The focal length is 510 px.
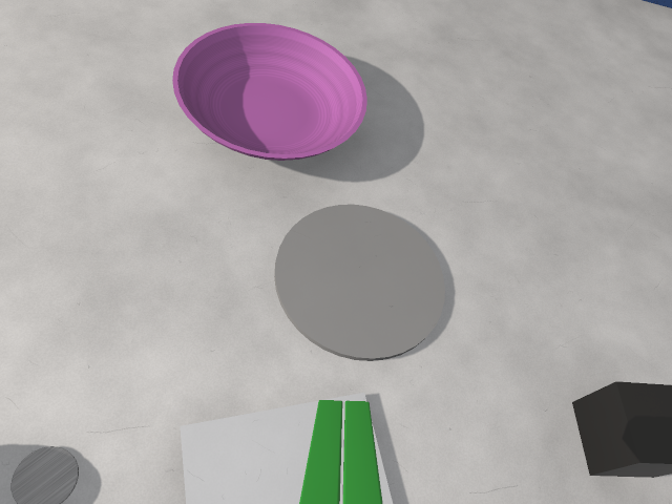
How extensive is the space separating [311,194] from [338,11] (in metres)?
0.193

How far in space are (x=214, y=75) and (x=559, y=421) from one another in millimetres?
295

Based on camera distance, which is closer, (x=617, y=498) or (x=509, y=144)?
(x=617, y=498)

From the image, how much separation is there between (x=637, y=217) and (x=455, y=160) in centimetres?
13.6

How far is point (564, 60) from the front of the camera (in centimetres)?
44.6

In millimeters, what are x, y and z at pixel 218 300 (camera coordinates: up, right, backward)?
(-25, -61, -268)

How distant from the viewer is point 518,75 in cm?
42.2

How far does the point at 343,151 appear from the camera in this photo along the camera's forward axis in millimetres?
340

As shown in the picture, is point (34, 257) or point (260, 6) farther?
point (260, 6)

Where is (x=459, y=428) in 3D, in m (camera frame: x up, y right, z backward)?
(-0.089, 0.062, -0.257)

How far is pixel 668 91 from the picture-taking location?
452 millimetres

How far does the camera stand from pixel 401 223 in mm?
313

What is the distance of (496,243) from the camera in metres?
0.324

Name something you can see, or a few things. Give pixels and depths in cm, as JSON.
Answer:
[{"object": "coaster", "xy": [359, 282], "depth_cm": 28.5}, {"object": "cube", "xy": [627, 429], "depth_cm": 23.6}, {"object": "coin", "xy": [45, 477], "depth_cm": 21.0}, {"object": "bowl", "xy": [269, 90], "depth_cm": 35.0}]

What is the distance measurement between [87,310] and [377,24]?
12.39 inches

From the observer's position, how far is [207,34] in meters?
0.336

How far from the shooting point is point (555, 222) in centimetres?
34.4
